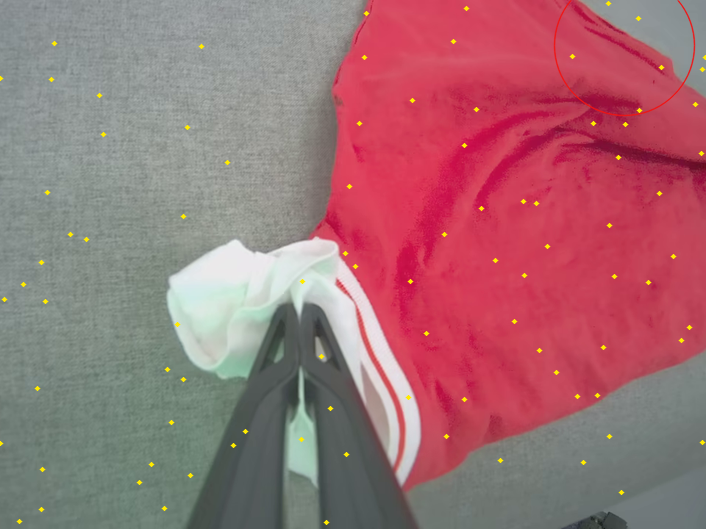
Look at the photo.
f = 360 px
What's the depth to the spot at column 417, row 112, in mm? Estimated at 182 mm.
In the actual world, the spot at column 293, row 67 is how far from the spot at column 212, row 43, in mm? 39 mm
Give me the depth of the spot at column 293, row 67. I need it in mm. Around 166 mm.
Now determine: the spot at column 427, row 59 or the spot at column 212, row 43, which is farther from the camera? The spot at column 427, row 59, I'd say.
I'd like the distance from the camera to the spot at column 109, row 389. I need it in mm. 119 mm or so.
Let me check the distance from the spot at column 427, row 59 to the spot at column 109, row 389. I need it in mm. Around 210 mm.
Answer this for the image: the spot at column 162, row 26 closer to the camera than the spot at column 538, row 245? Yes
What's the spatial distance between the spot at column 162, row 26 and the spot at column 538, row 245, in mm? Roughly 217 mm in a straight line.
